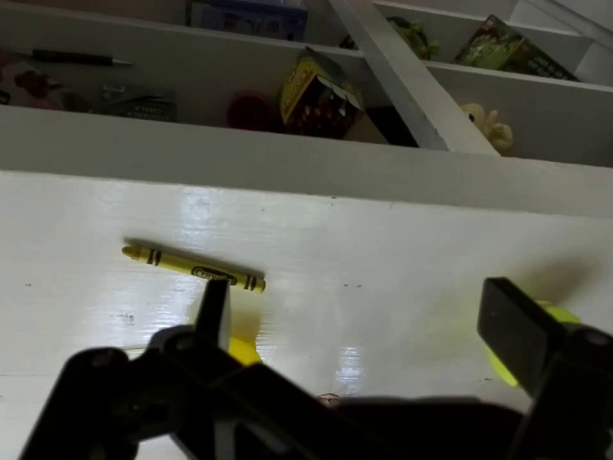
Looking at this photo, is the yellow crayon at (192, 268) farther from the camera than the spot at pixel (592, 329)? yes
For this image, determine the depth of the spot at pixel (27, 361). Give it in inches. approximately 12.3 in
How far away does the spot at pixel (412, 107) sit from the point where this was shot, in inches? approximately 18.2 in
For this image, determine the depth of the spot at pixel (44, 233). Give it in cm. approximately 24.0 cm
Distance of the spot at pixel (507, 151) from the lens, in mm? approximately 698 mm
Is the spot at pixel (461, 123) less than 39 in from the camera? yes
